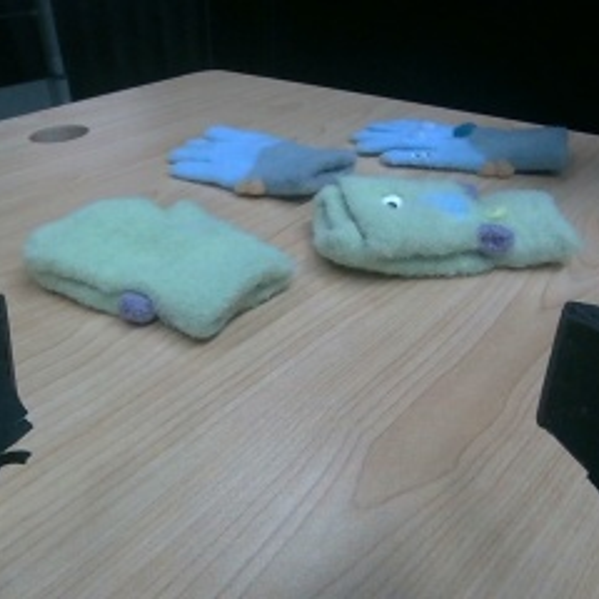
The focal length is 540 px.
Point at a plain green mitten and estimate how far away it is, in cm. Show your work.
Pixel: (408, 228)
Endpoints: (313, 222), (577, 236)
Apparent span = sqrt((577 - 313)**2 + (236 - 222)**2) = 264 px
True span ~ 11.7 cm
Depth = focal length * true span / apparent span = 540 * 11.7 / 264 = 23.9 cm
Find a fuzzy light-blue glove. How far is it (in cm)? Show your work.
Pixel: (423, 143)
Endpoints: (357, 143), (567, 154)
Apparent span = sqrt((567 - 357)**2 + (154 - 143)**2) = 210 px
True span ~ 12.8 cm
Depth = focal length * true span / apparent span = 540 * 12.8 / 210 = 32.9 cm
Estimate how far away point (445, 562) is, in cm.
13.4
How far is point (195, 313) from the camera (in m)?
0.208
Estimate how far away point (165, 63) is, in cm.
180.5
